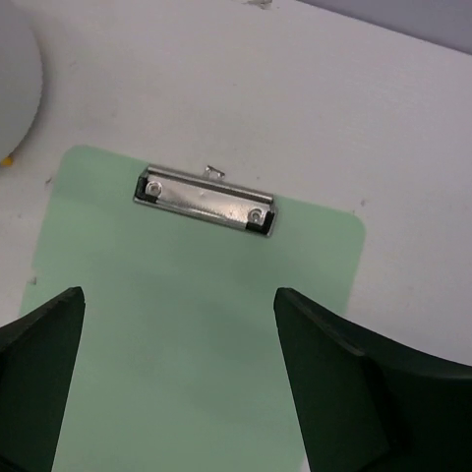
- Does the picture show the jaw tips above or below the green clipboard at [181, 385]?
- above
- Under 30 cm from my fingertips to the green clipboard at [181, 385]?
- yes
